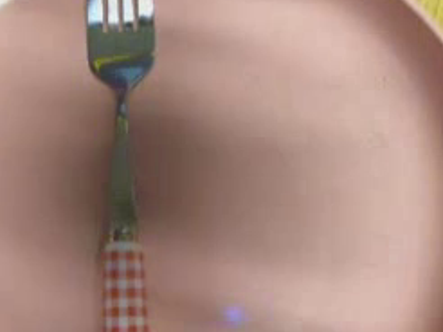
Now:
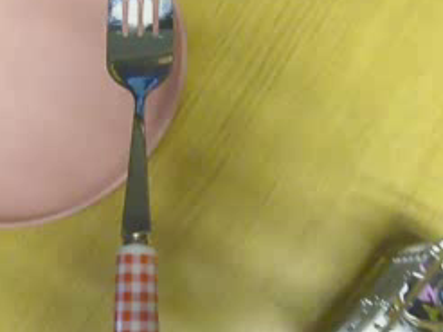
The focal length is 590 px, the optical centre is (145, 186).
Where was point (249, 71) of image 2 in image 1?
out of view
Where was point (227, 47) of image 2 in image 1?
out of view
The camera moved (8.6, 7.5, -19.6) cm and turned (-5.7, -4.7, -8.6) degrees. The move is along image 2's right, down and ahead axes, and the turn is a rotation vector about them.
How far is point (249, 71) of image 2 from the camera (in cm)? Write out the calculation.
In image 1: out of view, so can't triangulate
Estimated depth ≈ 34.8 cm
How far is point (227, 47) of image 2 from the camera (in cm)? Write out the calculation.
In image 1: out of view, so can't triangulate
Estimated depth ≈ 35.3 cm
